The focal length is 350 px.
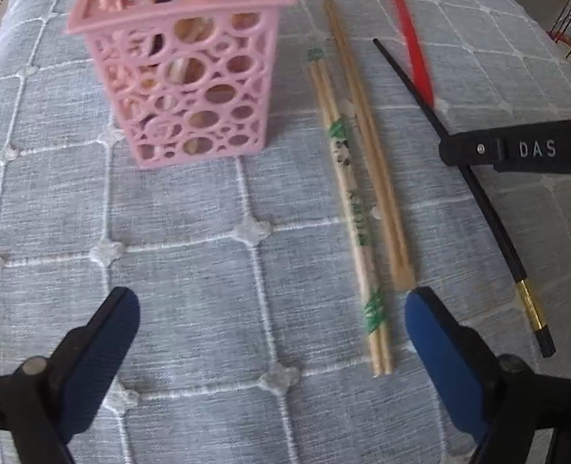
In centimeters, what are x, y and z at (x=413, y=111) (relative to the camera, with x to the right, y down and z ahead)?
(8.5, -7.7, 21.1)

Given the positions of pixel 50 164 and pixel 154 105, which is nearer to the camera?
pixel 154 105

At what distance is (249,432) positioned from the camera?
0.132m

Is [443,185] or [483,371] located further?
[443,185]

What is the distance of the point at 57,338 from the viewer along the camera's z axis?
0.441 feet

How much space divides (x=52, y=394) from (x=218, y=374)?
9.0 cm

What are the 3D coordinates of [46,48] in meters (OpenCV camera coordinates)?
(-0.177, -0.131, 0.191)

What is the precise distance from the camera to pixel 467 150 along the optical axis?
15.9 centimetres

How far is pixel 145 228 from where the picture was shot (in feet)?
0.530

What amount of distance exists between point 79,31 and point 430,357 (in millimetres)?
143

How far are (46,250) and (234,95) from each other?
0.394 ft

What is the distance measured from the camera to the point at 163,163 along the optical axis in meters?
0.172

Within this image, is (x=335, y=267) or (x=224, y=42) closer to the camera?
(x=224, y=42)

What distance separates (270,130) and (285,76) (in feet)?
0.146

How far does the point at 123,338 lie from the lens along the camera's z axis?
0.294 feet

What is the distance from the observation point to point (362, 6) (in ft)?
0.816

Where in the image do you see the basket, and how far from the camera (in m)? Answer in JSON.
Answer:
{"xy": [183, 76], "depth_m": 0.122}

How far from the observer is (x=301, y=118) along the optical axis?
0.643 feet
